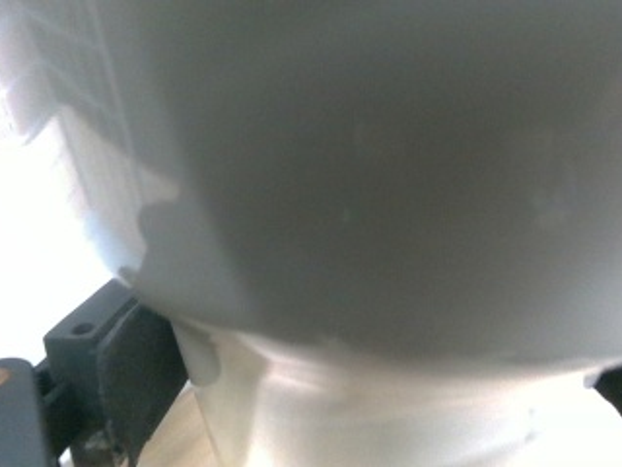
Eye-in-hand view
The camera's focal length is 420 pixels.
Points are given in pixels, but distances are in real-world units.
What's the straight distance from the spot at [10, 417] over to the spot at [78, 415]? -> 1.4cm
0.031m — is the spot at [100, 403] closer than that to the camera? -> No
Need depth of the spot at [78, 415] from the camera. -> 6.9cm
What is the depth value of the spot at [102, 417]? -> 6.8cm
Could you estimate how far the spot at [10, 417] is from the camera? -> 5.6cm
